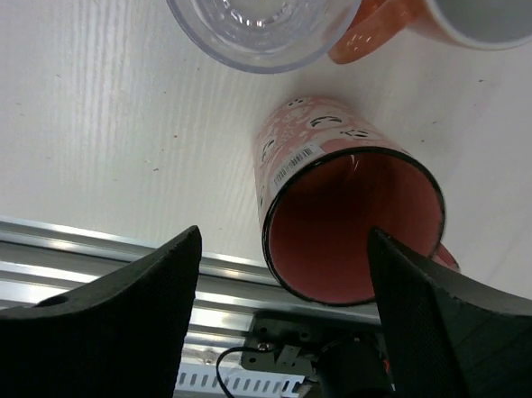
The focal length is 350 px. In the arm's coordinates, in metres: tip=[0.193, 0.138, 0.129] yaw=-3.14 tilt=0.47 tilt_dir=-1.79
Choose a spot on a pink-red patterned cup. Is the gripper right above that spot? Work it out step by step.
Pink-red patterned cup: at (334, 179)
Going straight down, the gripper lands at: (280, 223)
Error right in the picture ≈ 0.052 m
Error up in the picture ≈ -0.028 m (measured parallel to the ground, though from here the point appears above the landing spot)
Picture right, in the arm's axes = (cos(yaw), sin(yaw)) = (cos(-3.14), sin(-3.14)) = (-1.000, -0.002)
Picture up, in the arm's axes = (-sin(yaw), cos(yaw)) = (0.002, -1.000)
Move = error right · picture right + error up · picture up = 0.052 · (-1.000, -0.002) + (-0.028) · (0.002, -1.000) = (-0.052, 0.028) m
Goal = tip + move = (0.193, 0.138) + (-0.052, 0.028) = (0.141, 0.166) m
Length of the move = √((-0.052)² + 0.028²) = 0.059 m
Lined up (within 0.02 m)? 0.059 ≥ 0.02, so no
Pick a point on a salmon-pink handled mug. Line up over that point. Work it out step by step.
Salmon-pink handled mug: at (442, 13)
Going straight down, the gripper lands at: (280, 223)
Error right in the picture ≈ 0.067 m
Error up in the picture ≈ 0.085 m
Picture right, in the arm's axes = (cos(yaw), sin(yaw)) = (cos(-3.14), sin(-3.14)) = (-1.000, -0.002)
Picture up, in the arm's axes = (-sin(yaw), cos(yaw)) = (0.002, -1.000)
Move = error right · picture right + error up · picture up = 0.067 · (-1.000, -0.002) + 0.085 · (0.002, -1.000) = (-0.067, -0.085) m
Goal = tip + move = (0.193, 0.138) + (-0.067, -0.085) = (0.126, 0.053) m
Length of the move = √((-0.067)² + (-0.085)²) = 0.108 m
Lined up before moving (within 0.02 m)? 0.108 ≥ 0.02, so no
